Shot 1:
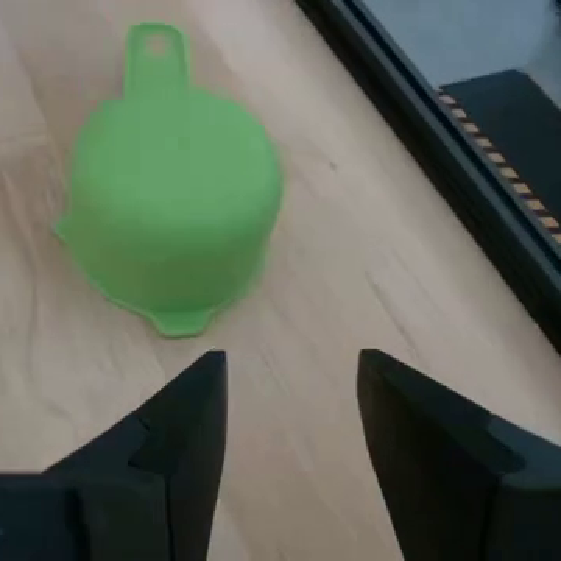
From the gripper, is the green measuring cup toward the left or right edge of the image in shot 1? left
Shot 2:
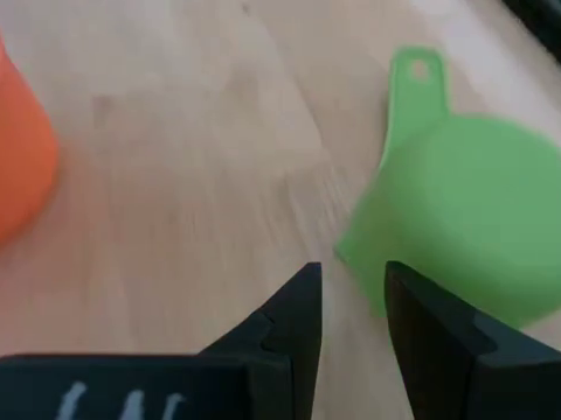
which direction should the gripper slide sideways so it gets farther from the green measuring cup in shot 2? left
